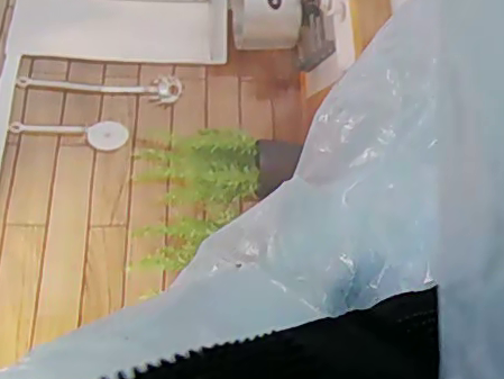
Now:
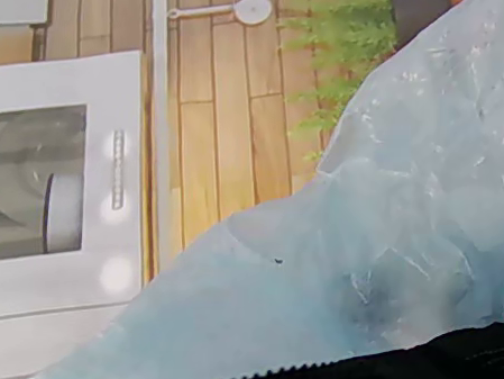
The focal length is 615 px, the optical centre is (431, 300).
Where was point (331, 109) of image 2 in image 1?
[179, 248]
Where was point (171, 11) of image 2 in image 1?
[13, 125]
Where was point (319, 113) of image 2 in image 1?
[165, 250]
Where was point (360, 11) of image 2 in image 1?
[224, 152]
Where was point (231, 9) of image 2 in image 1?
[83, 132]
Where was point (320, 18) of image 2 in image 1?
[180, 153]
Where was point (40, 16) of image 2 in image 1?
out of view
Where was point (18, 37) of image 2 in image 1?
out of view
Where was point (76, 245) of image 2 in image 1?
out of view
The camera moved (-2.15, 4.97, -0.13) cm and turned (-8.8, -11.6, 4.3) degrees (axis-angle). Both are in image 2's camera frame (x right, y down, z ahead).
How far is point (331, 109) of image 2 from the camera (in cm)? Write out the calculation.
In image 1: (179, 248)
Lens distortion: small
Corrected for the turn = (179, 248) rotated by (8.8, 11.6, -4.3) degrees = (305, 171)
Parallax in y = 171 − 109 = 62 px
Pixels from centre = 171 − 300 = -129 px
Depth = (focal length × move down − pixels from centre × move ahead) ÷ parallax = (615 × 4.97 − (-129) × (-0.13)) ÷ 62 = (3056.55 − 16.77) ÷ 62 = 3039.78 ÷ 62 = 49.0 cm
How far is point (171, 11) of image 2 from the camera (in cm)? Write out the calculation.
In image 1: (13, 125)
Lens distortion: small
Corrected for the turn = (13, 125) rotated by (8.8, 11.6, -4.3) degrees = (146, 69)
Parallax in y = 69 − 11 = 58 px
Pixels from centre = 69 − 300 = -231 px
Depth = (focal length × move down − pixels from centre × move ahead) ÷ parallax = (615 × 4.97 − (-231) × (-0.13)) ÷ 58 = (3056.55 − 30.03) ÷ 58 = 3026.52 ÷ 58 = 52.2 cm
